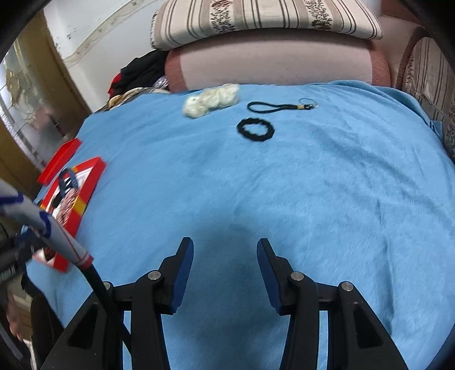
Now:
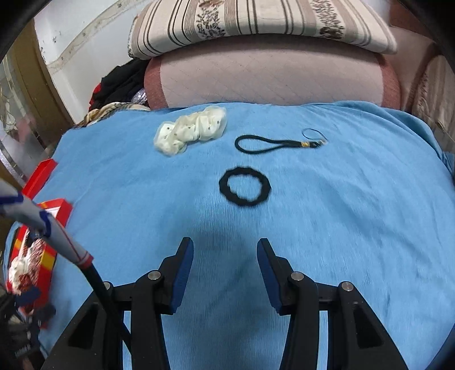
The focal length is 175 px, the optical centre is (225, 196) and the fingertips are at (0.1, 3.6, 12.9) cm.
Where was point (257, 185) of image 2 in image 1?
[264, 129]
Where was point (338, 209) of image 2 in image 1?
[327, 142]
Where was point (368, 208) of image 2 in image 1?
[350, 141]
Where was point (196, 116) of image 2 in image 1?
[216, 90]
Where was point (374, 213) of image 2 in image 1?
[354, 144]
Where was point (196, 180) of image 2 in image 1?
[220, 128]
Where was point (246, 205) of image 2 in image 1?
[257, 140]
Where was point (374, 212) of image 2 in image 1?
[354, 144]
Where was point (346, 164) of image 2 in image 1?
[333, 118]
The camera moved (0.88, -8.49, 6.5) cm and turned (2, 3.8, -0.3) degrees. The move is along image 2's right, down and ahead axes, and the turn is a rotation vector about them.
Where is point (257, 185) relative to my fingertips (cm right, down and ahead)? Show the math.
Match in image 1: (264, 129)
Lens distortion: too large to triangulate
Estimated depth ≈ 20.3 cm
Right of the camera = (x − centre x) × depth / focal length = (257 − 225) × 20.3 / 175 = 3.7 cm
Down from the camera = (y − centre y) × depth / focal length = (185 − 196) × 20.3 / 175 = -1.3 cm
From the fingertips = (right, down, depth) − fingertips = (3.7, -1.3, 20.3) − (0.1, 3.6, 12.9) = (3.6, -4.9, 7.4) cm
Between the fingers? no
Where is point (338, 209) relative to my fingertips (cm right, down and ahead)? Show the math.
Match in image 1: (327, 142)
Lens distortion: too large to triangulate
Estimated depth ≈ 16.5 cm
Right of the camera ≈ 12.7 cm
Down from the camera ≈ 1.5 cm
From the fingertips = (right, down, depth) − fingertips = (12.7, 1.5, 16.5) − (0.1, 3.6, 12.9) = (12.6, -2.1, 3.6) cm
Between the fingers? no
